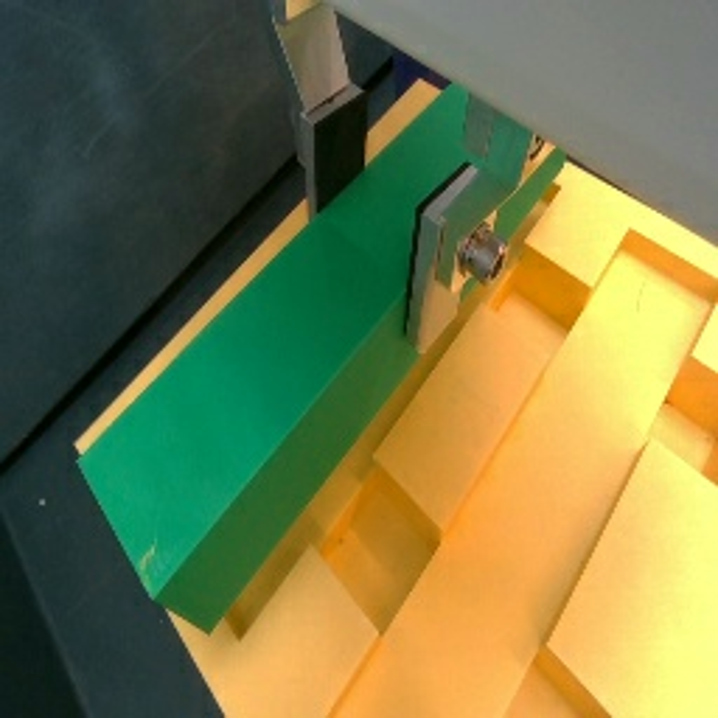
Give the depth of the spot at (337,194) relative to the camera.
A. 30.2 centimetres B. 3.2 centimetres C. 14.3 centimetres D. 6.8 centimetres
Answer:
C.
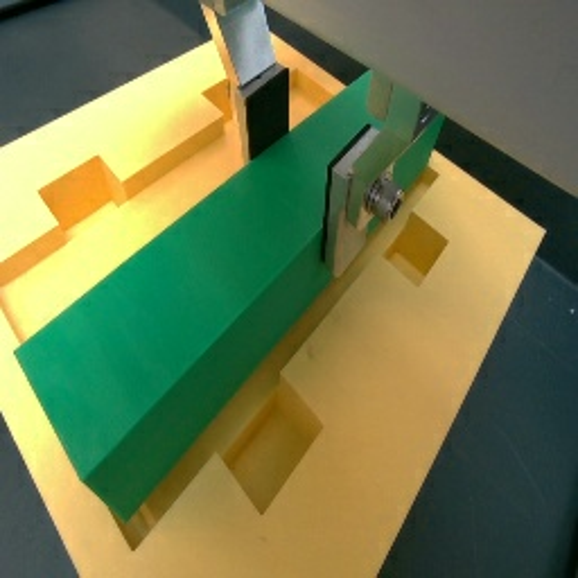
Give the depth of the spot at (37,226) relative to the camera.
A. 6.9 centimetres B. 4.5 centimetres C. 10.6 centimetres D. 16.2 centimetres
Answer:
D.
